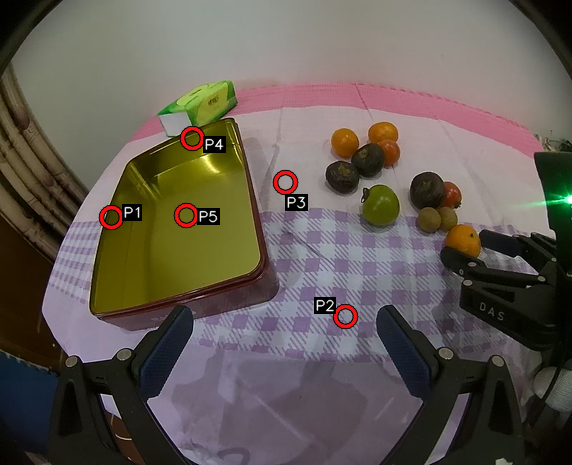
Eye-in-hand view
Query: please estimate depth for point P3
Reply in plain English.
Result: Point P3 sits 239mm from the camera.
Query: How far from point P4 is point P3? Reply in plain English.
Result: The real-world distance between point P3 and point P4 is approximately 149mm.
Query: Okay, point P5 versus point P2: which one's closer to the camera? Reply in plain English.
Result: In the depth comparison of point P5 and point P2, the closer one is point P2.
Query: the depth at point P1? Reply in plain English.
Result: The range from the camera to point P1 is 206mm.
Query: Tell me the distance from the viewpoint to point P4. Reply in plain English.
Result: From the viewpoint of this photo, point P4 is 259mm away.
